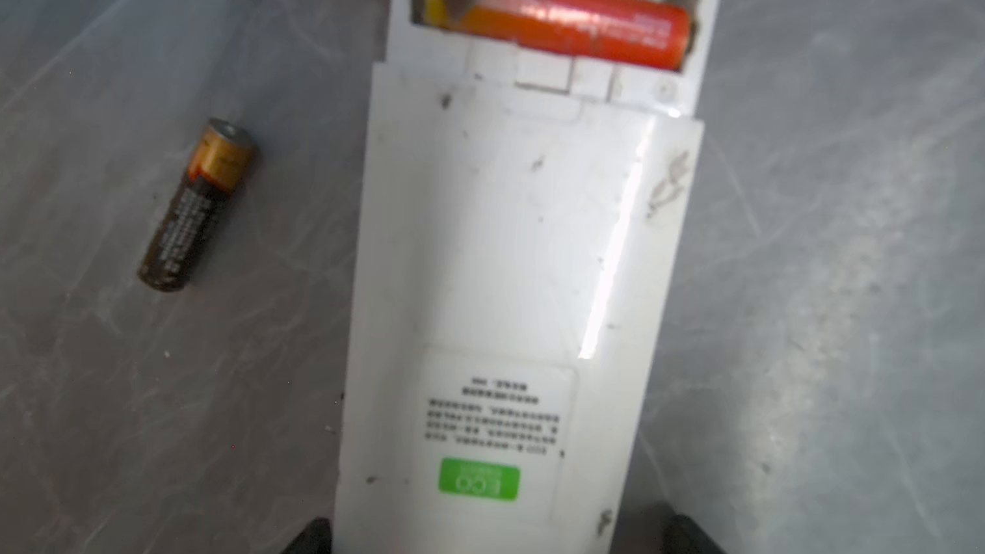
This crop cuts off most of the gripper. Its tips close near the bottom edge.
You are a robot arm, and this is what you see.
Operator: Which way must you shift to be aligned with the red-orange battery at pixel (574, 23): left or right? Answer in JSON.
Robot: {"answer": "right"}
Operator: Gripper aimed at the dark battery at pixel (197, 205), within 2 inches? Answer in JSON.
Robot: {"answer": false}
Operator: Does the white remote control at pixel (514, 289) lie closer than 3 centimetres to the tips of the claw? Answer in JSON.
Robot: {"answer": false}
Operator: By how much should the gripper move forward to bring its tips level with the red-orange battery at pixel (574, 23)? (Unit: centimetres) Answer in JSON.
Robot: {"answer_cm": 1.8}
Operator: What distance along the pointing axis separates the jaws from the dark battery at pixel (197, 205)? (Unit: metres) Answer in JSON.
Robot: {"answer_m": 0.041}
